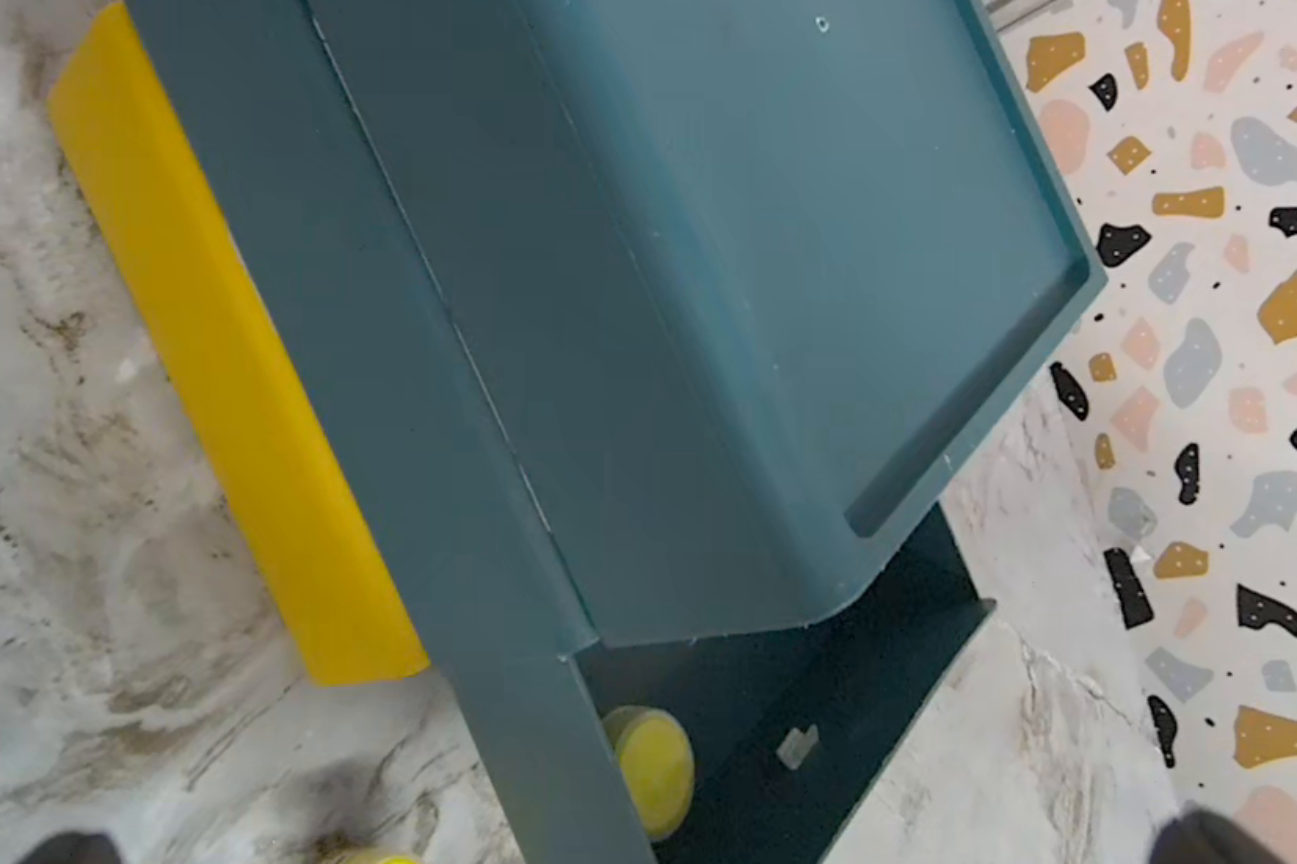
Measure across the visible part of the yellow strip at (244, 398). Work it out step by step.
Real size: about 19.4 cm
Opposite edges: (80, 46), (375, 680)
Size in the image = sqrt((375 - 80)^2 + (680 - 46)^2) = 699 px
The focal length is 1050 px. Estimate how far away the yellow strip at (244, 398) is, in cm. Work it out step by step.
Distance from the camera = focal length * real size / size in the image = 1050 * 19.4 / 699 = 29.1 cm
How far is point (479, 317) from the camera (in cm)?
22.8
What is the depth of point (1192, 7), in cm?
76.1
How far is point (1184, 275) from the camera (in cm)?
77.2
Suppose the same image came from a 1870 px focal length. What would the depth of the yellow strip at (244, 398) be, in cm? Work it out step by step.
Distance from the camera = focal length * real size / size in the image = 1870 * 19.4 / 699 = 51.9 cm
